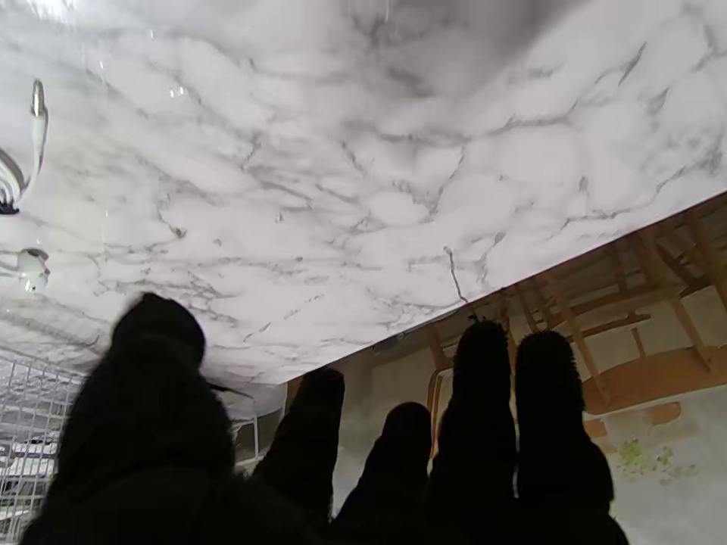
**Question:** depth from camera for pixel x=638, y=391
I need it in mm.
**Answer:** 508 millimeters

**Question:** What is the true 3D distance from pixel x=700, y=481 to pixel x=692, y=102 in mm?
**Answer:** 406 millimeters

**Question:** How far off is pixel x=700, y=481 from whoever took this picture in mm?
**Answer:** 423 millimeters

